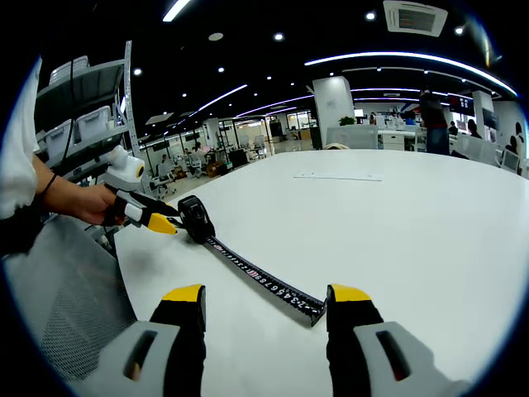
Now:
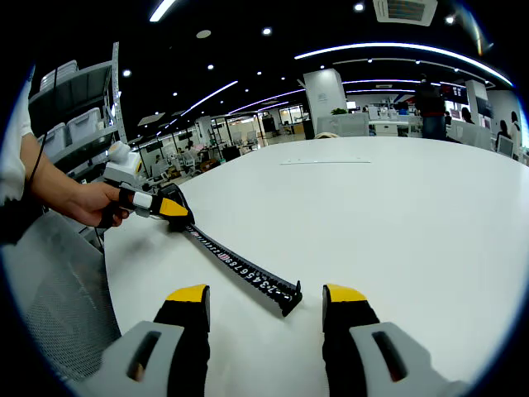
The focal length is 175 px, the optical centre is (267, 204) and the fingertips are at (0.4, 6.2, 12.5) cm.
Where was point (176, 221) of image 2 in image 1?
[196, 232]
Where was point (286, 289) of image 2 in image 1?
[314, 305]
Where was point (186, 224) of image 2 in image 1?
[207, 236]
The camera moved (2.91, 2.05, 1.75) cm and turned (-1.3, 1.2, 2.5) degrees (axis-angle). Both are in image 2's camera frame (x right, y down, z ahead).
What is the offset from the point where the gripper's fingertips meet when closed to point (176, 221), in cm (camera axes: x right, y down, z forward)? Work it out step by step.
Same point in image 1: (196, 232)
Lens distortion: too large to triangulate
Depth by eye ≈ 29.3 cm
Right of the camera ≈ -16.9 cm
Down from the camera ≈ 3.0 cm
Offset = (right, down, depth) − fingertips = (-16.9, 3.0, 29.3) − (0.4, 6.2, 12.5) = (-17.3, -3.2, 16.8) cm
Between the fingers? no
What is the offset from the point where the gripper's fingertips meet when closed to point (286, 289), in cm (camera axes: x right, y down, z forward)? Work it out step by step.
Same point in image 1: (314, 305)
Lens distortion: too large to triangulate
Depth by eye ≈ 13.1 cm
Right of the camera ≈ 1.5 cm
Down from the camera ≈ 7.0 cm
Offset = (right, down, depth) − fingertips = (1.5, 7.0, 13.1) − (0.4, 6.2, 12.5) = (1.1, 0.8, 0.6) cm
Between the fingers? maybe
